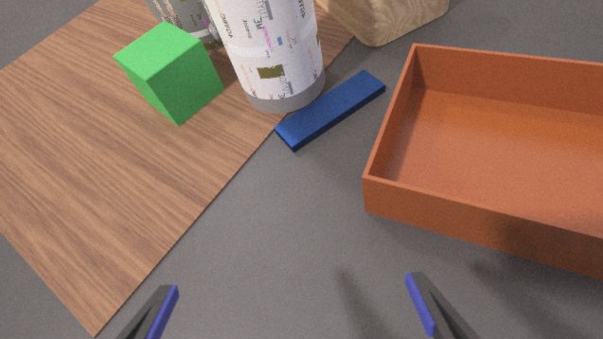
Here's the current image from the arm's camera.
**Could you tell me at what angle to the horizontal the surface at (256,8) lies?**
90°

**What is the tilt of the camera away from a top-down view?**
35°

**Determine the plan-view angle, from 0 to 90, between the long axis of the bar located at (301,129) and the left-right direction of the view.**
35°

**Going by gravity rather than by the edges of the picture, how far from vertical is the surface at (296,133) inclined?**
90°

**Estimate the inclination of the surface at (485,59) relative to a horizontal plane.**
90°

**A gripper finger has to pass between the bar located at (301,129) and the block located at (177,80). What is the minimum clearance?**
6.9 centimetres

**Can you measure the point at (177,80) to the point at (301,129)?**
9.7 centimetres

